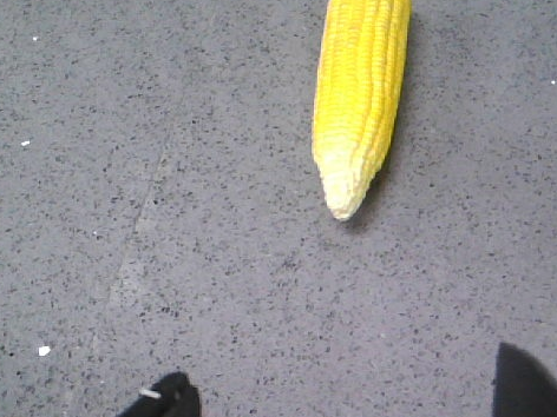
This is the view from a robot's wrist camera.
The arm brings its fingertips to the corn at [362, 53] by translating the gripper 0 in to the right, 2 in up and 9 in forward.
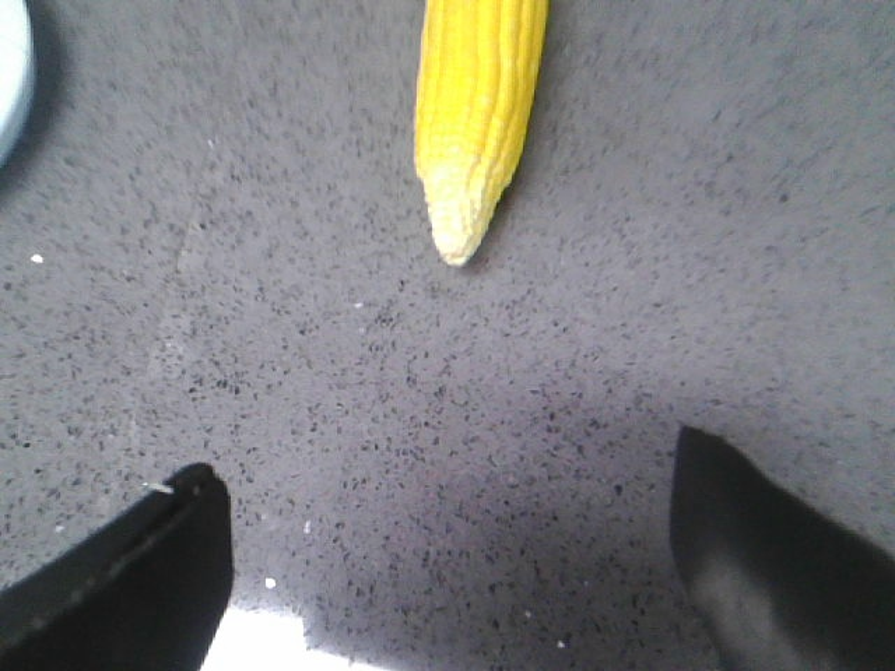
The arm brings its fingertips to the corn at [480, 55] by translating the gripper 0 in to the right, 3 in up and 7 in forward.
